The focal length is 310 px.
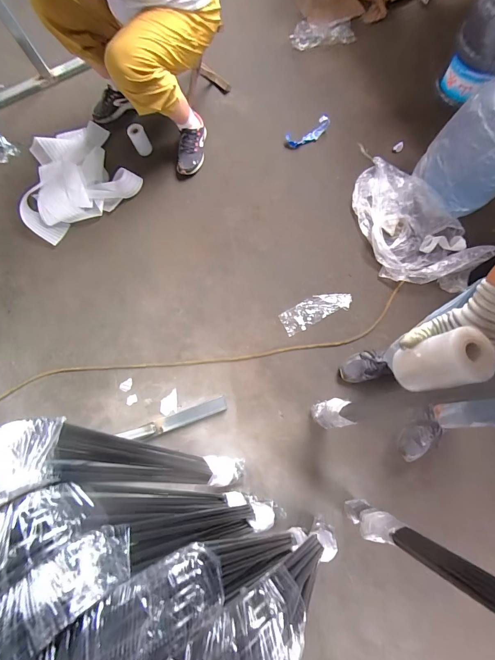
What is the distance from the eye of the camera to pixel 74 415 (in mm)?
1100

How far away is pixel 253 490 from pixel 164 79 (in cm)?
139.9

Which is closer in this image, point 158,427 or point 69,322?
point 158,427

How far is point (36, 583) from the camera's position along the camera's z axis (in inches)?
11.03

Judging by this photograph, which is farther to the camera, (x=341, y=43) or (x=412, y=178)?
(x=341, y=43)

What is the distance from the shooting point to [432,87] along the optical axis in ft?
4.45

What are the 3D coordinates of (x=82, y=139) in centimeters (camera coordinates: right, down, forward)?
(-73.3, -84.8, 137.8)

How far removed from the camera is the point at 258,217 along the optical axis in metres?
1.24

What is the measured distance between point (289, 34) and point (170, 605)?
2.14 m

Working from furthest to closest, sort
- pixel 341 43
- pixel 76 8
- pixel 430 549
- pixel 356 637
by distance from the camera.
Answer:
pixel 341 43, pixel 76 8, pixel 356 637, pixel 430 549

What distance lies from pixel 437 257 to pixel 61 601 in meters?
1.33

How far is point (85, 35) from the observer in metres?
1.07

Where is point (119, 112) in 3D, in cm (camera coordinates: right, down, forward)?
(-60.1, -101.6, 145.1)

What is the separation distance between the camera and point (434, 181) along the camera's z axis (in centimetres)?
110.9

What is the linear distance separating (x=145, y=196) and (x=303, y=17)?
126.2 cm

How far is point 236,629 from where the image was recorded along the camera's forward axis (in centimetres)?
26.9

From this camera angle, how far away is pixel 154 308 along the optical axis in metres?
1.20

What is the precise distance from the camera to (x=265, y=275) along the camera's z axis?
1.20 metres

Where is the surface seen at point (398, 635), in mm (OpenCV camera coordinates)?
(445, 899, 898)

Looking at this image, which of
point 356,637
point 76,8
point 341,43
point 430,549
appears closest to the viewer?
point 430,549

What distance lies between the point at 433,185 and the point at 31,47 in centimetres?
182.4

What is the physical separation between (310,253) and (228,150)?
24.78 inches

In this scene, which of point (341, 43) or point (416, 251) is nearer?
point (416, 251)
